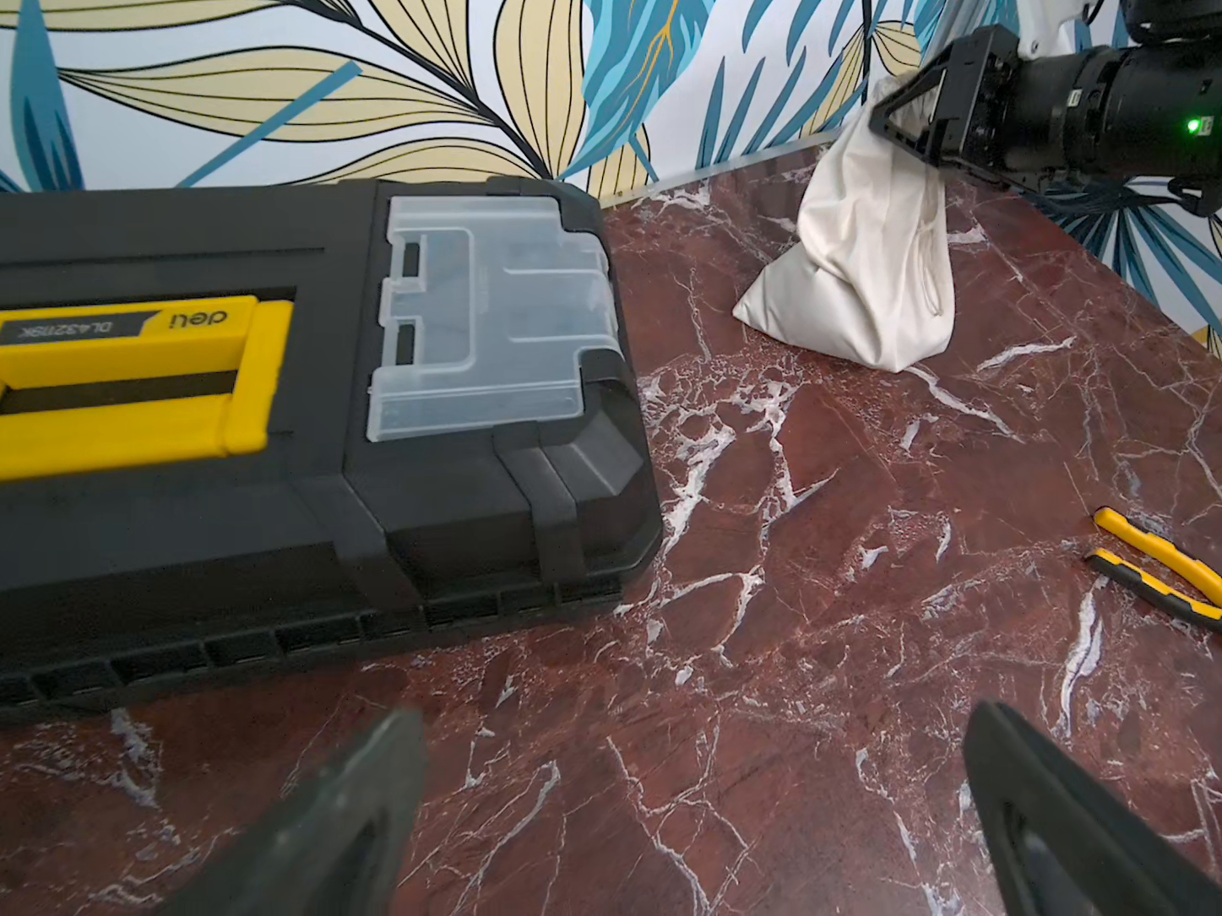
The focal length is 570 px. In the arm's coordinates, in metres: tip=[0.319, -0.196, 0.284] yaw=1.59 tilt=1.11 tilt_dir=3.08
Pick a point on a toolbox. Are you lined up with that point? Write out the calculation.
Toolbox: pixel (263, 425)
Where the gripper would land if lowered vertically: (618, 815)
Offset right in the image ≈ -0.147 m
Offset up in the image ≈ 0.106 m
Image right, in the arm's axes = (cos(yaw), sin(yaw)) = (cos(1.59), sin(1.59)) = (-0.019, 1.000)
Image up, in the arm's axes = (-sin(yaw), cos(yaw)) = (-1.000, -0.019)
Move = offset right × image right + offset up × image up = -0.147 × (-0.019, 1.000) + 0.106 × (-1.000, -0.019) = (-0.103, -0.149) m
Target = tip + move = (0.319, -0.196) + (-0.103, -0.149) = (0.216, -0.345) m
Distance to move = √((-0.103)² + (-0.149)²) = 0.181 m
Lined up (within 0.02 m)? 0.181 ≥ 0.02, so no
